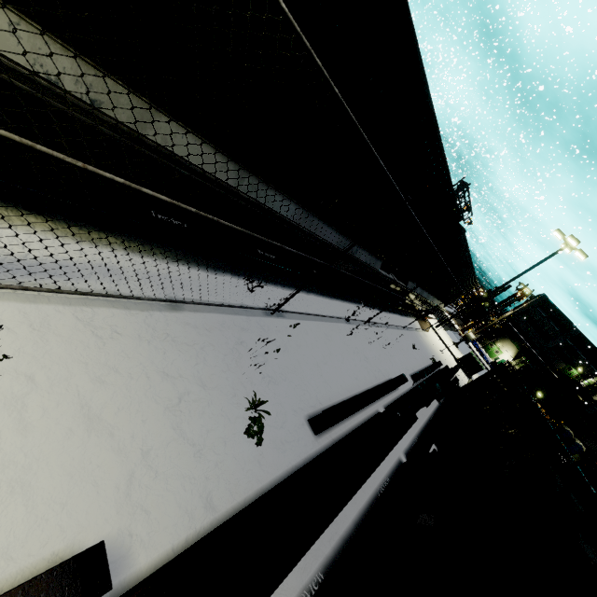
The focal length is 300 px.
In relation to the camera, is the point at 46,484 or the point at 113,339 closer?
the point at 46,484

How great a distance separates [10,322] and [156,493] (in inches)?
74.9

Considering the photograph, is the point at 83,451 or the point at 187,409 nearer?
the point at 83,451

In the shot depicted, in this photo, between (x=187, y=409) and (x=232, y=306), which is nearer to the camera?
(x=187, y=409)

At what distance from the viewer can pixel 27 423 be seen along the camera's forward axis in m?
2.20

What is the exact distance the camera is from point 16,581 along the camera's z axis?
1.75 meters

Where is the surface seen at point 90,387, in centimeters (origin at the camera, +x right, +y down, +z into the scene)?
(-185, 79, 266)

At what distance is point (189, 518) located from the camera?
8.59 feet

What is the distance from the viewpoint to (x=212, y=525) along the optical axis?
8.92ft

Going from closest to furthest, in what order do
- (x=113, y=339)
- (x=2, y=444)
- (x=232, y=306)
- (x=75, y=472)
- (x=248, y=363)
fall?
1. (x=2, y=444)
2. (x=75, y=472)
3. (x=113, y=339)
4. (x=248, y=363)
5. (x=232, y=306)

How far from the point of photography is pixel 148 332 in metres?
3.48

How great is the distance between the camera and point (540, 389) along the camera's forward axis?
45094 millimetres

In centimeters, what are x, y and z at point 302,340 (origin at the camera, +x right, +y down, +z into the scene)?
(9, 86, 619)

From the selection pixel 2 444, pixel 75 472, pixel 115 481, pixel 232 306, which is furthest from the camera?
pixel 232 306

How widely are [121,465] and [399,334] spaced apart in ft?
40.2

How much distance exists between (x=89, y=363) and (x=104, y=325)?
48 cm

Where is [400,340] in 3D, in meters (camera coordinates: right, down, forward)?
(4.34, 1.76, 12.67)

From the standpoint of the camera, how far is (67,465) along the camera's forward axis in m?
2.22

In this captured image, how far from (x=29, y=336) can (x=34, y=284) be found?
0.51 meters

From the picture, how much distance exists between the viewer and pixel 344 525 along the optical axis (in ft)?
12.8

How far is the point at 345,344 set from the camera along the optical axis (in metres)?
7.77

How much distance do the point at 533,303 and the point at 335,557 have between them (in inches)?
2843

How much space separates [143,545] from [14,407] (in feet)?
4.62
